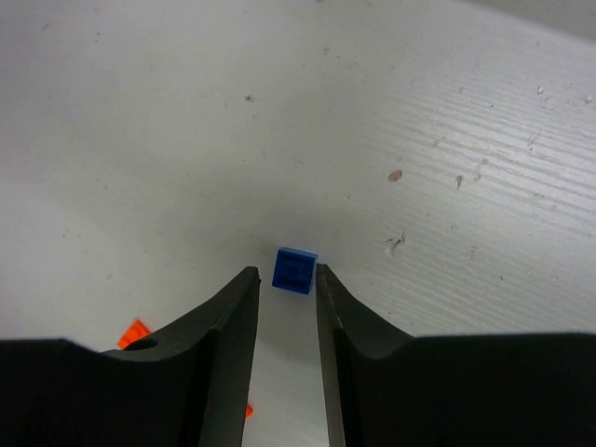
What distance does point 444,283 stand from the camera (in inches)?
5.83

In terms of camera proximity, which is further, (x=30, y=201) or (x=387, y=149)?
(x=30, y=201)

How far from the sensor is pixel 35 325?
189mm

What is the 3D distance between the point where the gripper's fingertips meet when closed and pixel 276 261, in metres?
0.010

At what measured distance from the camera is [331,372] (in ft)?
0.255

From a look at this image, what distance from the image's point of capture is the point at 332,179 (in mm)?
154

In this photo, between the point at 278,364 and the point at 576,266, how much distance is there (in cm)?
12.6

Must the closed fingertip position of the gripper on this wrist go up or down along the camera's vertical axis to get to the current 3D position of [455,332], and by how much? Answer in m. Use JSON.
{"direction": "down", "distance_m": 0.024}

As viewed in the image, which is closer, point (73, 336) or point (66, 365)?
point (66, 365)

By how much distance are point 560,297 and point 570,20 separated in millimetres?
103

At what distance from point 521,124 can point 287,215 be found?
0.098 meters

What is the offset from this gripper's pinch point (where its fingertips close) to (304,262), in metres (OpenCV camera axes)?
(0.007, -0.004, 0.006)

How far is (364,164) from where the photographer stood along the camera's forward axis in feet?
0.495

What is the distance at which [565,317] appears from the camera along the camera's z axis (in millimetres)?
140

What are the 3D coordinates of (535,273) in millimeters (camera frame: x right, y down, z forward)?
(91, 18, 141)

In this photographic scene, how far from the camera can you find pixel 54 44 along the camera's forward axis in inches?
6.92

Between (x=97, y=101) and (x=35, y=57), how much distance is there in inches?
1.60

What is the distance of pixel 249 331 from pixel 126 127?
11.6cm

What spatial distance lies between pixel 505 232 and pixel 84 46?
205mm

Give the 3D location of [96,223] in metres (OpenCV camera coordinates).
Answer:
(-0.099, -0.001, 0.178)

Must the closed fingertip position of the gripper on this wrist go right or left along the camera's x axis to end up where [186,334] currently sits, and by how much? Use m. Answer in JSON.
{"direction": "left", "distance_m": 0.020}

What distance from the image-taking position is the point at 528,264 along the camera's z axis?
0.141m

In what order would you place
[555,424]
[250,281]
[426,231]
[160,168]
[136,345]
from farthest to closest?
[160,168]
[426,231]
[250,281]
[136,345]
[555,424]

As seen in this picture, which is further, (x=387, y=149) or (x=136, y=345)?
(x=387, y=149)

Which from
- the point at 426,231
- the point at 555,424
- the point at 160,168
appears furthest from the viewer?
the point at 160,168

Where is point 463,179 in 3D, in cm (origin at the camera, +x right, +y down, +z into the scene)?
(6.4, -1.8, 14.4)

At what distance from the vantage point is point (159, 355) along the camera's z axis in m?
0.063
